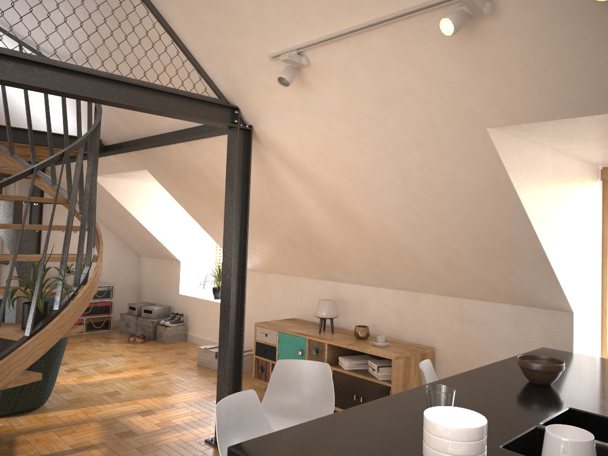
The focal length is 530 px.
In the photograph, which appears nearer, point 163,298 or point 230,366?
point 230,366

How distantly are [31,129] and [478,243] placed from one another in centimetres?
398

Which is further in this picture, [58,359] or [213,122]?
[58,359]

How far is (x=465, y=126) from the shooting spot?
9.67ft

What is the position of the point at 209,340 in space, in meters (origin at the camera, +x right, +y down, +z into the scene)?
(-1.25, 1.78, 6.96)

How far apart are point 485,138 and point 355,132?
34.1 inches

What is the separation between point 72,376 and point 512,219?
15.1ft

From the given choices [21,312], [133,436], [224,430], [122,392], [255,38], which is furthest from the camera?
[122,392]

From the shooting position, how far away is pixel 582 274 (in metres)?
3.89

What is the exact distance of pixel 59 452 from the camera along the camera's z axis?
12.0 feet

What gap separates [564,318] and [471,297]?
0.72 metres

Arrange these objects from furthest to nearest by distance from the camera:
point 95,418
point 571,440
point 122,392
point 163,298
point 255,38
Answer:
point 163,298, point 122,392, point 95,418, point 255,38, point 571,440

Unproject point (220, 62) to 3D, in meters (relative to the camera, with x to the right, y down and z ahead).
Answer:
(-0.57, -0.98, 3.62)

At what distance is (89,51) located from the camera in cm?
440

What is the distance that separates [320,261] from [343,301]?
1.60 feet

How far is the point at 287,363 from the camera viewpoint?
9.77 feet

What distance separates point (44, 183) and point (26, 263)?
45.9 inches

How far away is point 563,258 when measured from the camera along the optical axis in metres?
3.64

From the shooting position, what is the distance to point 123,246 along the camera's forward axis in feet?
27.4

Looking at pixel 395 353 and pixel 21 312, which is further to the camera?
pixel 395 353

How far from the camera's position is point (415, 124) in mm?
3132

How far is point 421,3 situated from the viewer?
2502 mm

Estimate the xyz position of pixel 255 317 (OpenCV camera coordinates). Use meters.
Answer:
(-0.59, 1.34, 6.33)
